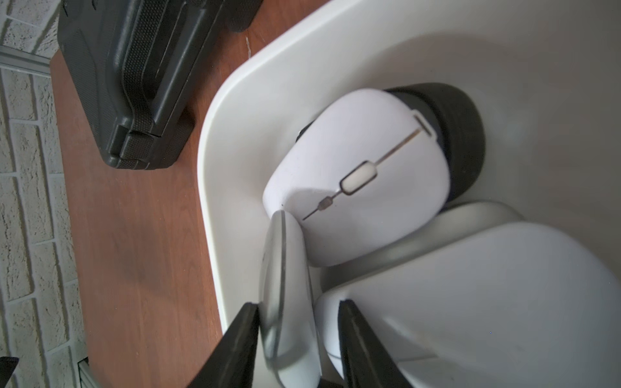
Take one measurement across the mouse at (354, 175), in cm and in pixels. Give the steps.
Real size ≈ 5.7 cm
Endpoints: (311, 124), (405, 235)
Size in pixels = √((405 − 311)² + (235 − 124)²) = 145 px
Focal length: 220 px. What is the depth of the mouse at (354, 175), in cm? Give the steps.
Depth = focal length × real size ÷ size in pixels = 220 × 5.7 ÷ 145 = 8.6 cm
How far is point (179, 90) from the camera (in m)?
0.18
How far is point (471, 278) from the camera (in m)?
0.07
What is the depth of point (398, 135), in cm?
7.6
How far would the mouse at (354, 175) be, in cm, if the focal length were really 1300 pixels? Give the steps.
Depth = focal length × real size ÷ size in pixels = 1300 × 5.7 ÷ 145 = 51.1 cm
